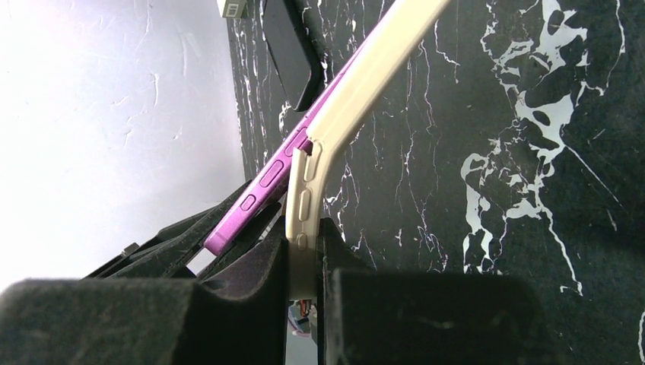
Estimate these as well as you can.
Q1. Checking: how far is the cream phone case near <359, 76> from my camera right now? Give it in cm.
A1. 9.2 centimetres

Q2. Please give distance of the surface at <151, 58> from the cream phone case near <359, 76>. Give it in cm.
A2. 64.8 centimetres

Q3. distance camera the surface at <423, 93>
Give it in cm.
A3. 22.5 centimetres

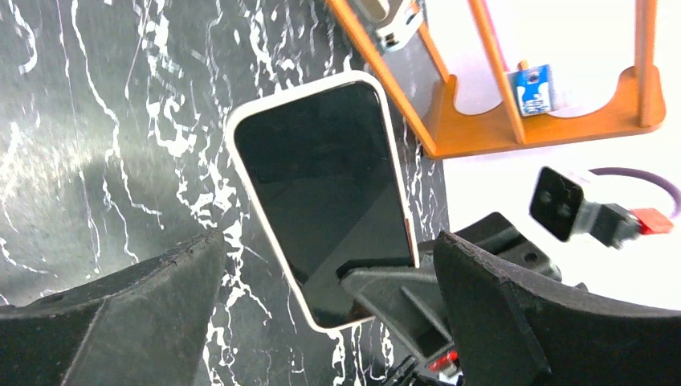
Q4. Checking: how far is the white case near <321, 201> from my camera right now? Give it in cm.
A4. 17.5 centimetres

Q5. Please give distance of the white case near <321, 201> from the surface at <339, 343>. Give it in cm.
A5. 27.1 centimetres

Q6. distance camera the surface at <188, 34>
Give it in cm.
A6. 26.8 centimetres

